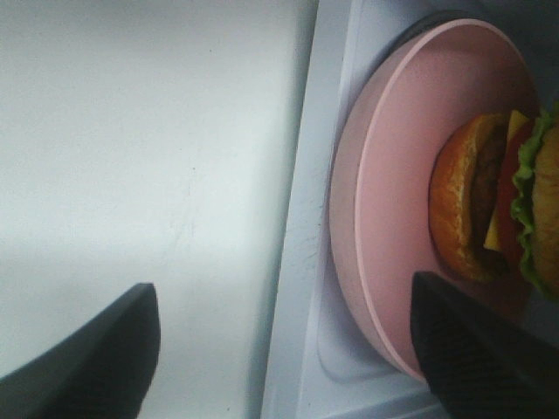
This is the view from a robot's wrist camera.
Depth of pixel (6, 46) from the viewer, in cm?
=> ~17.5 cm
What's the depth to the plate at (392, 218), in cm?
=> ~25.8 cm
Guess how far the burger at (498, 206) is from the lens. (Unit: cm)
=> ~23.7 cm
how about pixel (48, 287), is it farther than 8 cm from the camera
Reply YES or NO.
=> YES
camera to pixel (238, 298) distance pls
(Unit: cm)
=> ~24.9 cm
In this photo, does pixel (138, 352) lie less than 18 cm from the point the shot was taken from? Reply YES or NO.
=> YES
